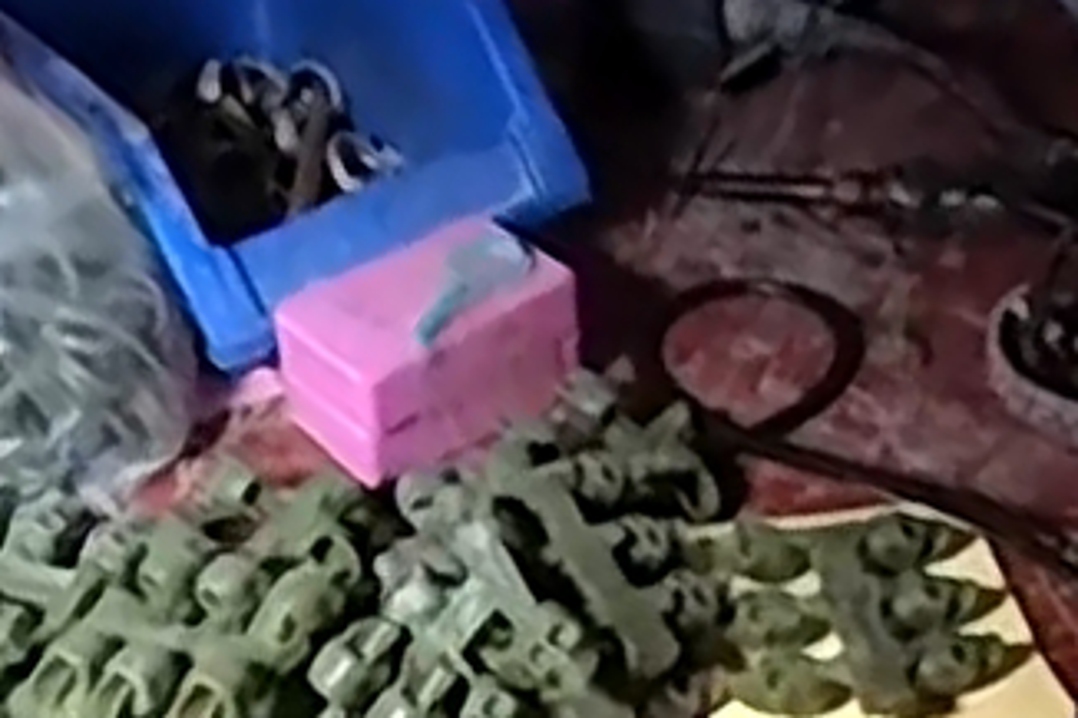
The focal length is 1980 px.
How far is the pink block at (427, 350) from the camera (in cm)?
51.7
